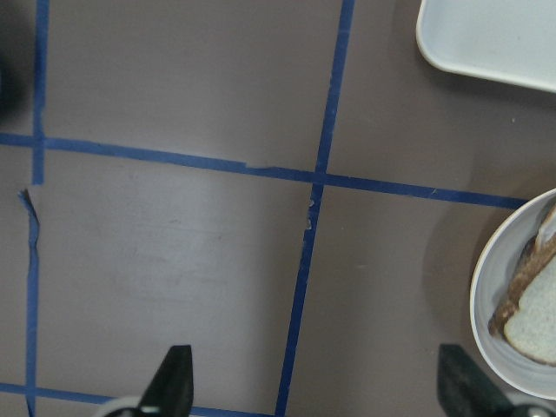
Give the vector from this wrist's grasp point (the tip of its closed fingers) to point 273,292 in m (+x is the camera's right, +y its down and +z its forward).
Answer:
(-0.019, 0.017, 0.206)

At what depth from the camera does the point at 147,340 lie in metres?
0.374

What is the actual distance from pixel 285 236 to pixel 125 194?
143 mm

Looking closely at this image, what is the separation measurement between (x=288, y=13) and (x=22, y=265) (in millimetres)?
316

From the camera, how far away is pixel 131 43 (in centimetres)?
32.3

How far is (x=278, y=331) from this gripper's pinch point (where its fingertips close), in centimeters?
22.1

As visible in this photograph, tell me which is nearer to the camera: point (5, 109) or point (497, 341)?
point (5, 109)

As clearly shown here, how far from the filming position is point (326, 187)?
348 millimetres

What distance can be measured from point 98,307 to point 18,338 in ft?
0.273

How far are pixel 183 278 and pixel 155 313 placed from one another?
0.043m

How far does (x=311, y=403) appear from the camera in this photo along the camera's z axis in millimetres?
388

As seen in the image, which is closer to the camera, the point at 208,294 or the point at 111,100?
the point at 111,100

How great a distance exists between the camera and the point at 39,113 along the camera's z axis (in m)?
0.333

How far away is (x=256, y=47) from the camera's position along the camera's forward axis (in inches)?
12.80

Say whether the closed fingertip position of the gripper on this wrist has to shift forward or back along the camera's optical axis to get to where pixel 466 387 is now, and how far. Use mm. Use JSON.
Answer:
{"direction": "back", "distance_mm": 37}

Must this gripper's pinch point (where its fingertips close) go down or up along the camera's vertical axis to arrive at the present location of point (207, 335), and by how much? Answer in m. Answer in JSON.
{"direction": "down", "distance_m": 0.059}

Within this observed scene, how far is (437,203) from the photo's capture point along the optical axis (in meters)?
0.351

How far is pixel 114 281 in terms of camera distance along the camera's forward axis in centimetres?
36.2

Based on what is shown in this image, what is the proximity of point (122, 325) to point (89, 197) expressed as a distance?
12.1 centimetres

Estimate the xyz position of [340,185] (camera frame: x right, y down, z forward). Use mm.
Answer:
(52, -21, 348)

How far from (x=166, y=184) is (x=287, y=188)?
0.104 meters

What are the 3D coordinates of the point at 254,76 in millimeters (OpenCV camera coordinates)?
(-21, -110, 329)

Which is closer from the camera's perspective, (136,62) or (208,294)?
(136,62)

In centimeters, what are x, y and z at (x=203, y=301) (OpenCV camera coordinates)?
(-7.0, 8.4, 36.7)

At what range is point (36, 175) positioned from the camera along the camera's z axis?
0.343 metres
